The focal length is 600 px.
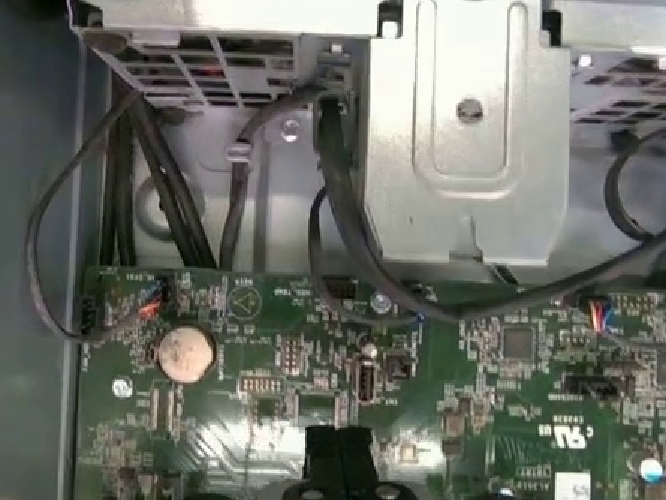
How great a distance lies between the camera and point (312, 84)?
0.599ft

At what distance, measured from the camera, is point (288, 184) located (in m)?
0.23

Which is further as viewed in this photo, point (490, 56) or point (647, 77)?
point (647, 77)

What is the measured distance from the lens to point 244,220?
23.6cm

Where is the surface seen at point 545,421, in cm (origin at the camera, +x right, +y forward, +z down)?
(7.9, 22.8, 6.4)

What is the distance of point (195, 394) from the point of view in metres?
0.22

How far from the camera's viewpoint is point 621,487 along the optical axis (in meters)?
0.23

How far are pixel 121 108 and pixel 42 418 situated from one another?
0.11 metres

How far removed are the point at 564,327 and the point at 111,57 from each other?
0.18 metres

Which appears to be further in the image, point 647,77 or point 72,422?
point 72,422

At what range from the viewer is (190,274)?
0.22m

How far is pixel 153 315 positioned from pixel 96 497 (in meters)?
0.07

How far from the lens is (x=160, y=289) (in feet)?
0.66

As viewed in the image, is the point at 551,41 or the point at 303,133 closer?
the point at 551,41

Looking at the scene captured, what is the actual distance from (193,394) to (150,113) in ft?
0.35

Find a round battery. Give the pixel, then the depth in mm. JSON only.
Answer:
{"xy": [187, 354], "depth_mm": 213}

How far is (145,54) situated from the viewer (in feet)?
0.53

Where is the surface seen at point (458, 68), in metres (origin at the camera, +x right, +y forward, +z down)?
(0.030, 0.141, -0.043)

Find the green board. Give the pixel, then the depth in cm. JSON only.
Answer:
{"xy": [500, 379], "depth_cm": 22.6}
